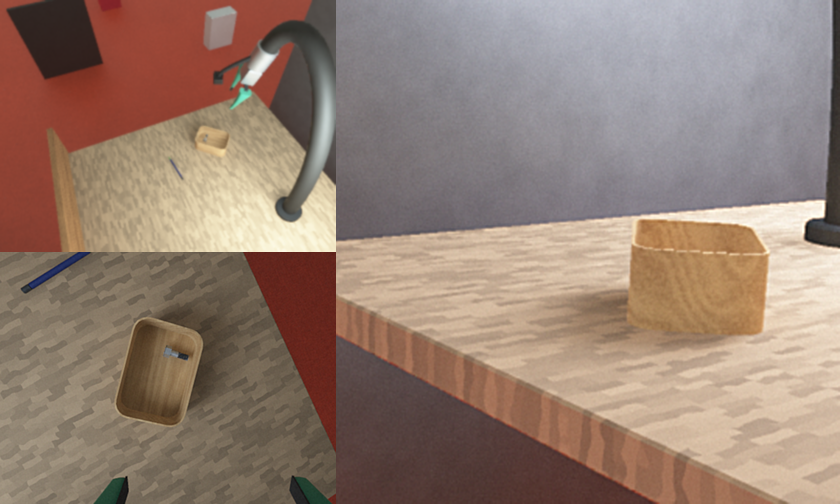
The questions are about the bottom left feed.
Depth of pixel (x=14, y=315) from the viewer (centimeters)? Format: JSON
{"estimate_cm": 36.2}
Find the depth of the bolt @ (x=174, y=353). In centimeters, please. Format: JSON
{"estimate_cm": 36.3}
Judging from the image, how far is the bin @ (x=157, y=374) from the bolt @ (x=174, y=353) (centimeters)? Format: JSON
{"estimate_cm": 4.2}
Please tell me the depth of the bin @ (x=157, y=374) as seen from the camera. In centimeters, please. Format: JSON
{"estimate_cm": 37.6}
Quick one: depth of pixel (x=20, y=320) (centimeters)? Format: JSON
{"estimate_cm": 36.3}
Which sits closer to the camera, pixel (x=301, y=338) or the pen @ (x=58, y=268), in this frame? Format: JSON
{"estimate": "pen @ (x=58, y=268)"}
